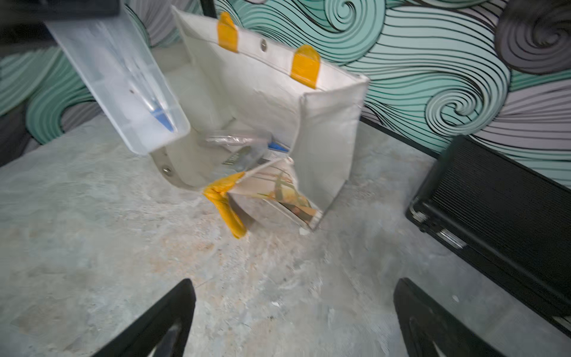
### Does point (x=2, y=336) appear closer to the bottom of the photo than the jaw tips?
Yes.

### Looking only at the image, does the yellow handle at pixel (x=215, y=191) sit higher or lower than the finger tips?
The yellow handle at pixel (x=215, y=191) is higher in the image.

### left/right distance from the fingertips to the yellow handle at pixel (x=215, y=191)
About 0.079 m left, I think.

